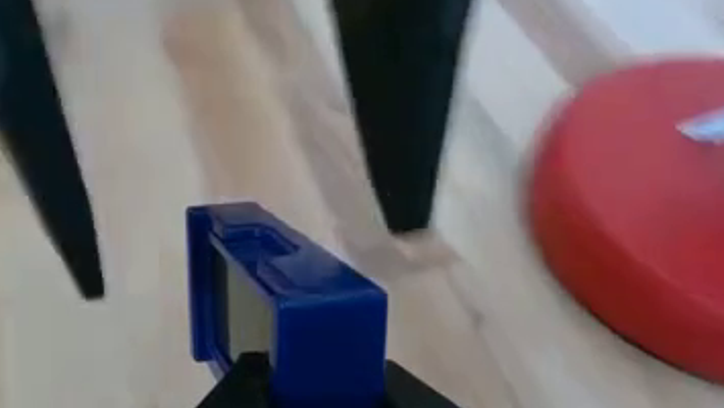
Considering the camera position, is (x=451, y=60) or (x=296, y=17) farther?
(x=296, y=17)

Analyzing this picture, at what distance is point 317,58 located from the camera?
0.33 metres

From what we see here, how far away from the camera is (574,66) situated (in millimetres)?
341

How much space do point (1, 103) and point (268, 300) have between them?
55 mm

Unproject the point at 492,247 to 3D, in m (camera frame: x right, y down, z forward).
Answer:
(0.048, 0.017, 0.262)

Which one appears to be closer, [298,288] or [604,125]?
[298,288]

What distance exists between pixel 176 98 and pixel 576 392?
206mm

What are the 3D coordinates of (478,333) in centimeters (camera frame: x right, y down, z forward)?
(3.9, 4.5, 23.5)

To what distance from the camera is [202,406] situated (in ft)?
0.27

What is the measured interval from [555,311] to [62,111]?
0.19 metres

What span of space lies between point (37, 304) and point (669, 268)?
0.21 meters

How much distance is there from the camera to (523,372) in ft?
0.74

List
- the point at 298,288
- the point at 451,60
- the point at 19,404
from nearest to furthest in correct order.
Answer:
the point at 298,288
the point at 451,60
the point at 19,404

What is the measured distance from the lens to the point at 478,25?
0.36 meters

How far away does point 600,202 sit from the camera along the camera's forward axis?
24.6 centimetres

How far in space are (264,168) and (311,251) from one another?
0.579 feet

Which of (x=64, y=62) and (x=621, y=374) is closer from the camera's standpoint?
(x=621, y=374)

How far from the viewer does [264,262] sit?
0.336 ft

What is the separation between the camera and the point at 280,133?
0.962ft

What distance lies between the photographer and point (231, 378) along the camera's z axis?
9.3 cm

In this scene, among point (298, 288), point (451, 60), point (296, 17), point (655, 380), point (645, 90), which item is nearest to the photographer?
point (298, 288)

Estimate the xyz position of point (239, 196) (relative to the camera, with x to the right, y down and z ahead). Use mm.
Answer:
(-50, -3, 267)

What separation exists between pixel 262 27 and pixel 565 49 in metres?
0.15
